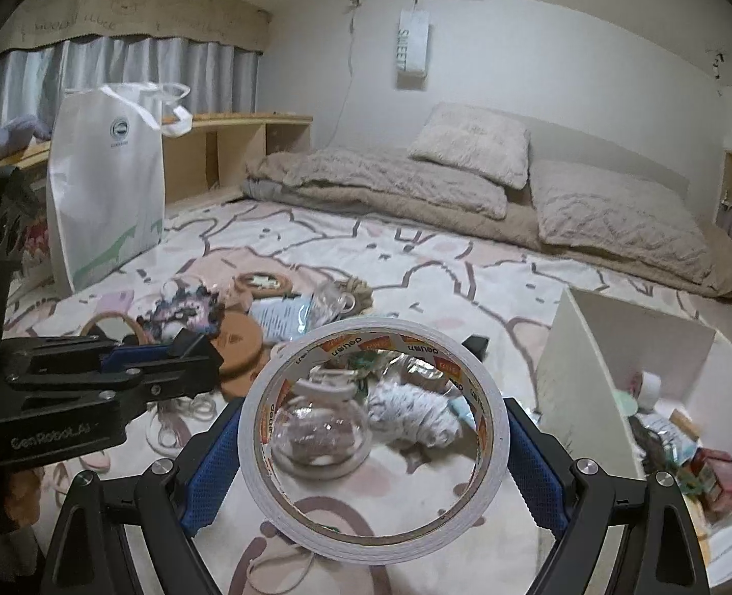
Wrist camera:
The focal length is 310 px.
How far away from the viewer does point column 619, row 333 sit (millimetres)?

266 mm

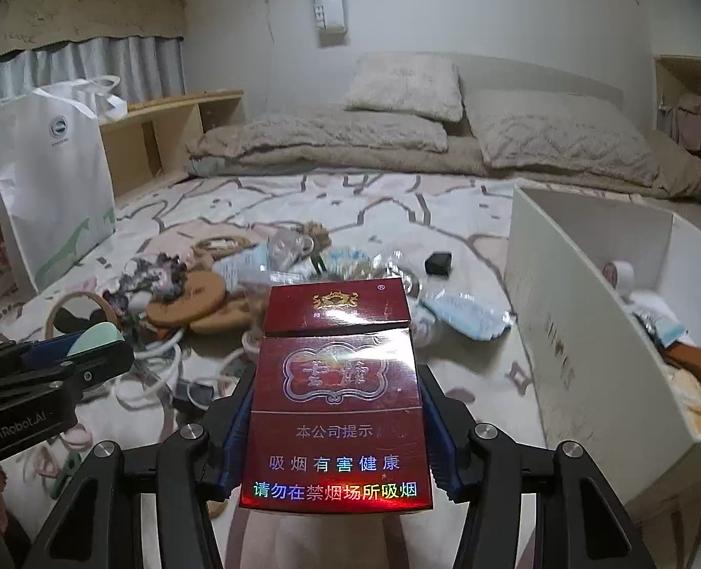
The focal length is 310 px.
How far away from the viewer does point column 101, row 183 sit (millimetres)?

477 mm

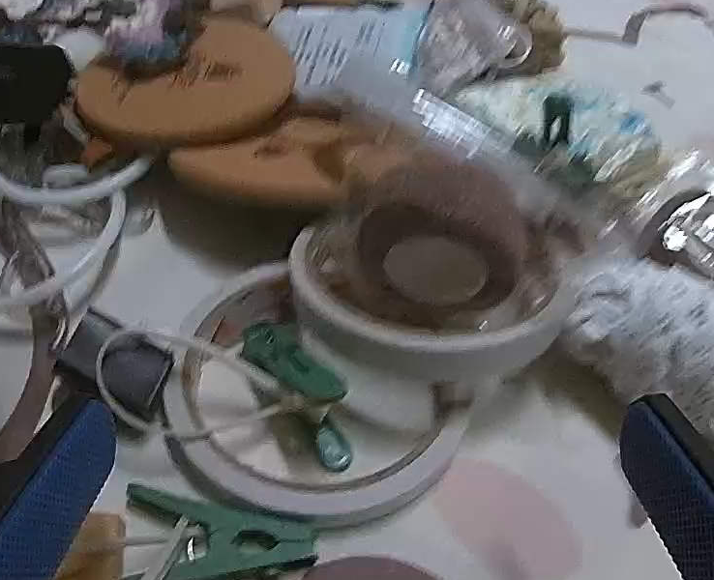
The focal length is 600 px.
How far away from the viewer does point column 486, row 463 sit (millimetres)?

165 mm

